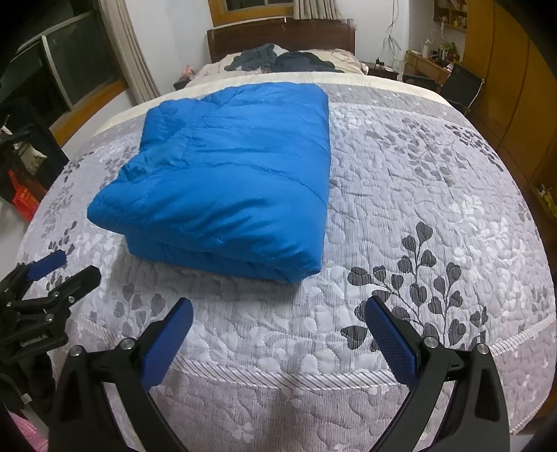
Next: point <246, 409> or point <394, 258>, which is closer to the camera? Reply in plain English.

The closer one is point <246, 409>.

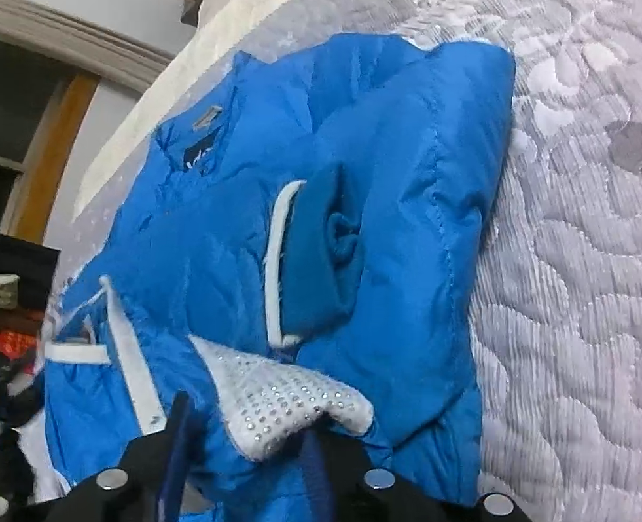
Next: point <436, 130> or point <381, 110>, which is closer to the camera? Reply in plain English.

The closer one is point <436, 130>.

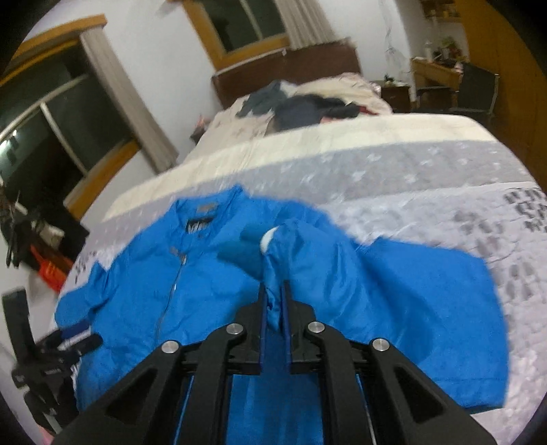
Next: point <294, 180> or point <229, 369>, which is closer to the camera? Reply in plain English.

The closer one is point <229, 369>.

